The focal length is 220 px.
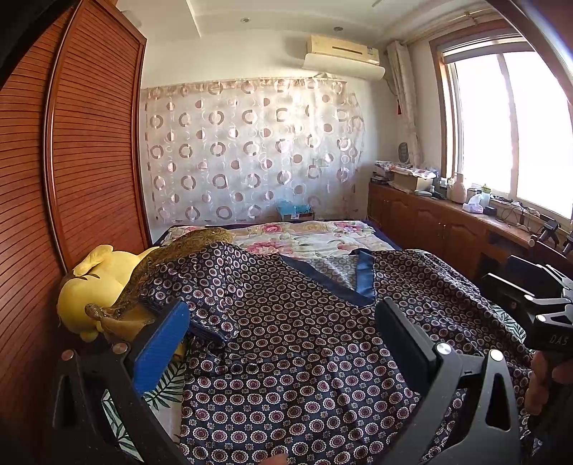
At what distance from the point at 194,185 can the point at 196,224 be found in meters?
0.40

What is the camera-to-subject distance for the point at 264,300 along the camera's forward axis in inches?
13.58

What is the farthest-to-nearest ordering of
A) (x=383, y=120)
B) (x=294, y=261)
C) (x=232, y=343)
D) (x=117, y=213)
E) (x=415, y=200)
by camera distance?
(x=383, y=120) → (x=415, y=200) → (x=117, y=213) → (x=294, y=261) → (x=232, y=343)

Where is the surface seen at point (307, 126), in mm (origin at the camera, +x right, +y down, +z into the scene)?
(259, -1110, 1946)

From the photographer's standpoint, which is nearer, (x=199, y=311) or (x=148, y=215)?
(x=199, y=311)

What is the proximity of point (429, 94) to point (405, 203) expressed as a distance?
3.860 feet

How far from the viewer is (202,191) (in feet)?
6.67

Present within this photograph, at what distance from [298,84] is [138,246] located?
198.2 cm

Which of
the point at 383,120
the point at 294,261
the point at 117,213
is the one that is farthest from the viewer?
the point at 383,120

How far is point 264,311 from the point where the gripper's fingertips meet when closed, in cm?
20.6

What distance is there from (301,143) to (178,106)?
1277mm

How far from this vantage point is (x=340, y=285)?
1.288ft

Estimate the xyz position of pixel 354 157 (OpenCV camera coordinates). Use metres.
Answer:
(0.771, -0.863, 2.096)

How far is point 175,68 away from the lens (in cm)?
152.7

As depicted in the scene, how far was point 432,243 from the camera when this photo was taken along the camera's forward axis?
4.534 ft

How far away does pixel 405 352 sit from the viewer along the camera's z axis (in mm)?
70

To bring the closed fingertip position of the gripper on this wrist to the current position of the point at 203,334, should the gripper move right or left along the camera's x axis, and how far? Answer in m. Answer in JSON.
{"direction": "left", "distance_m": 0.093}

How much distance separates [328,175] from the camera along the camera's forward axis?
2.14 meters

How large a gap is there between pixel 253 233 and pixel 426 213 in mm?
1319

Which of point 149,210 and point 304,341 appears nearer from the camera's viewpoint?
point 304,341

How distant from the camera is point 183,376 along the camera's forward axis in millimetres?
208

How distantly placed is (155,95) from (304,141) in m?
1.61

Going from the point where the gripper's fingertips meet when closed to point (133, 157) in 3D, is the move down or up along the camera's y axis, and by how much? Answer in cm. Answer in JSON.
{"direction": "up", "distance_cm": 50.6}

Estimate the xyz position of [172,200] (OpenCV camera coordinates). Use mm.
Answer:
(-1084, -396, 2020)

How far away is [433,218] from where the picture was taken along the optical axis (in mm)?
1358

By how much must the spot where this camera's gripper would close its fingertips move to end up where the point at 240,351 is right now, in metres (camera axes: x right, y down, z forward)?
(-0.049, 0.103, 0.116)
